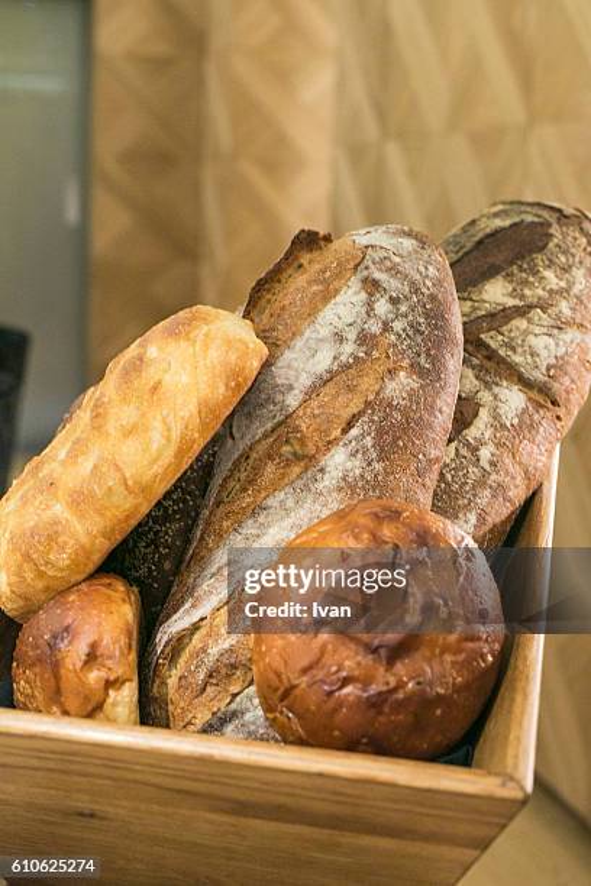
Measured from the camera, the round brown bun at (x=387, y=665) is 76 cm away.
The round brown bun at (x=387, y=665) has a width of 12 cm.
